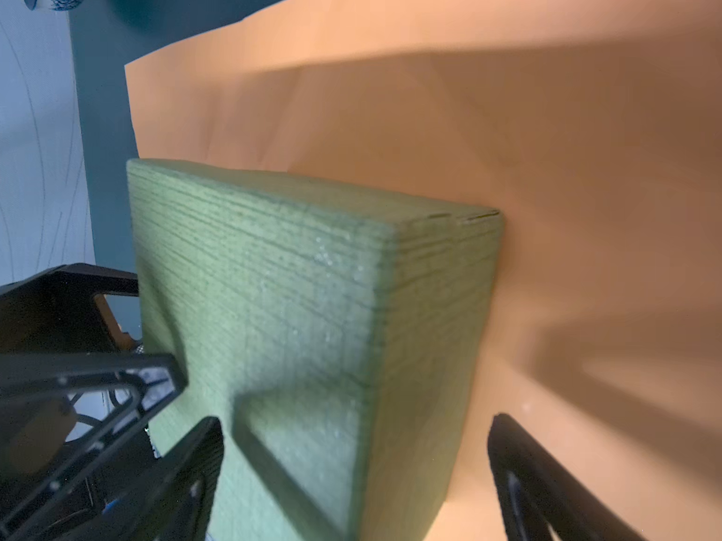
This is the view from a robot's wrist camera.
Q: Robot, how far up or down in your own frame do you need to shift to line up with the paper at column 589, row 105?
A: The paper is 8.2 cm up.
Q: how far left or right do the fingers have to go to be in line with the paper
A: Maybe 7.0 cm to the right.
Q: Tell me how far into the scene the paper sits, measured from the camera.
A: Approximately 9.1 cm.
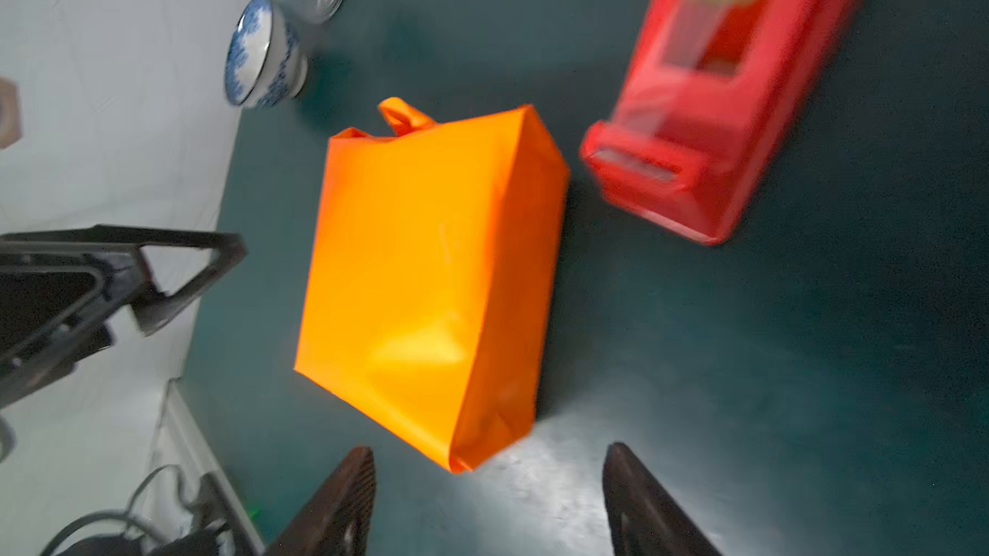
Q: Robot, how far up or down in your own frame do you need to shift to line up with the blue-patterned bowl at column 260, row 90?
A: The blue-patterned bowl is 5.8 cm up.
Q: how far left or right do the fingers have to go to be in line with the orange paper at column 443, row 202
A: Maybe 1.8 cm to the left.
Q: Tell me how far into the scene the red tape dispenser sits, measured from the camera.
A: Approximately 13.7 cm.
